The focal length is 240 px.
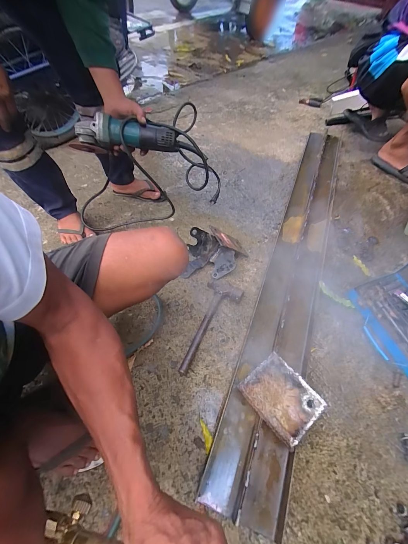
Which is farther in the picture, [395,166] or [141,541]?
[395,166]

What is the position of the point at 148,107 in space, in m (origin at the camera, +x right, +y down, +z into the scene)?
(-0.347, -1.020, 1.477)

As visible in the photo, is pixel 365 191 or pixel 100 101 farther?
pixel 365 191

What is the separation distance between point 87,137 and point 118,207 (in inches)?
15.43

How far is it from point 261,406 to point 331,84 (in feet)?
5.258

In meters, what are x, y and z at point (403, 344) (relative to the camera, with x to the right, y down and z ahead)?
(0.484, 0.177, 0.578)

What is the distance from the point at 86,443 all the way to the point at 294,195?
93.7 centimetres

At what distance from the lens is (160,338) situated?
60.5 centimetres

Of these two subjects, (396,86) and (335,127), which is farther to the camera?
(335,127)

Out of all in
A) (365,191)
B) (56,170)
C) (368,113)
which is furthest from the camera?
(368,113)

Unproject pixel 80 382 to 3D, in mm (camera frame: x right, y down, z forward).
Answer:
(-145, 130, 279)

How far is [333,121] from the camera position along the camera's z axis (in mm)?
1126

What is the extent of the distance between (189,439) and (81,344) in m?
0.353

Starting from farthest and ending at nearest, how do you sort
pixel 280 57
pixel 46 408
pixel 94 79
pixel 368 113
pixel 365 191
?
pixel 280 57 → pixel 368 113 → pixel 365 191 → pixel 94 79 → pixel 46 408

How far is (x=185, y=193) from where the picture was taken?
3.263ft

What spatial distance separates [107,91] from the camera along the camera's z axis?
0.586 metres

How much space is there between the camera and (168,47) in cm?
171.7

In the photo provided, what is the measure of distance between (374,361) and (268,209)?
1.884 feet

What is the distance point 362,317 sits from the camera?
24.67 inches

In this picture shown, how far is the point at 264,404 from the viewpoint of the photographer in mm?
486

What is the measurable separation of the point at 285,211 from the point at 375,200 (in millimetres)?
335

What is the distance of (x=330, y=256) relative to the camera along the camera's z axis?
74.5 centimetres

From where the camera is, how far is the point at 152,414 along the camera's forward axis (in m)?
0.508
